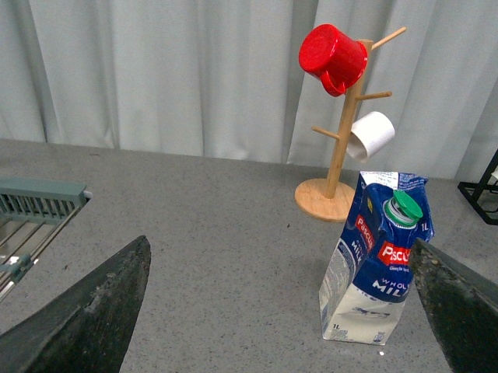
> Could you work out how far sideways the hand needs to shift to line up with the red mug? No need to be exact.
right 98 millimetres
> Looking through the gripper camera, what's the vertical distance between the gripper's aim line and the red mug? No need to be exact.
up 18 millimetres
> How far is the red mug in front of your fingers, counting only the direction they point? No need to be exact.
356 millimetres
